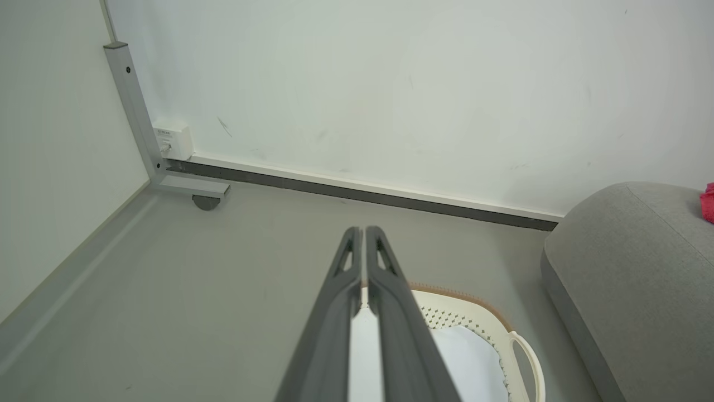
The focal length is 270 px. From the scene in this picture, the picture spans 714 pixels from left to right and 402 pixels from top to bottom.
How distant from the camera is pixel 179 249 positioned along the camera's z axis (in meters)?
0.63

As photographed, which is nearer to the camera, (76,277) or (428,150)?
(76,277)

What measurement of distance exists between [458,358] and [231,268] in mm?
504

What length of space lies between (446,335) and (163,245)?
0.66 meters

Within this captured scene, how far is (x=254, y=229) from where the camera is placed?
0.72 m

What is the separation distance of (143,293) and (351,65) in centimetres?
67.3

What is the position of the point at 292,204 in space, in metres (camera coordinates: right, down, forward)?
(-0.197, -0.027, 0.820)

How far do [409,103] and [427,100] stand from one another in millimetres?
46

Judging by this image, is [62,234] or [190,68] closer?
[62,234]

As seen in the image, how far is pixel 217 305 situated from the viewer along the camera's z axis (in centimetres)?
54.6

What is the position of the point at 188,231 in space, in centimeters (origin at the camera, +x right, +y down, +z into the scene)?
(-42.7, 4.8, 67.9)

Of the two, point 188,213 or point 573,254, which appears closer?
point 573,254

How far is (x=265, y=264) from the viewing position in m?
0.64

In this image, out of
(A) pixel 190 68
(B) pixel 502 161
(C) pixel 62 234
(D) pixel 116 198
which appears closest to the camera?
(C) pixel 62 234

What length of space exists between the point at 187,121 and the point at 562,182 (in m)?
1.11

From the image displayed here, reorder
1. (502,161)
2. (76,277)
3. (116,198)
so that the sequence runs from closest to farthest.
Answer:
(76,277) → (116,198) → (502,161)

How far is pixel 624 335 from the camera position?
0.44 meters

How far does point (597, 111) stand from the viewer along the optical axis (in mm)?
666

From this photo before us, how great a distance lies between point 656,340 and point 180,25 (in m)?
1.09

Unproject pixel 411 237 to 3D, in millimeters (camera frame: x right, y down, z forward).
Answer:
(158, 70, 794)

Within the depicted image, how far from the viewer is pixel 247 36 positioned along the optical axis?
0.61 meters

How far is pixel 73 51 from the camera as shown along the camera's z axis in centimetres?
42.6

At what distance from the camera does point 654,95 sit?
62.8 cm
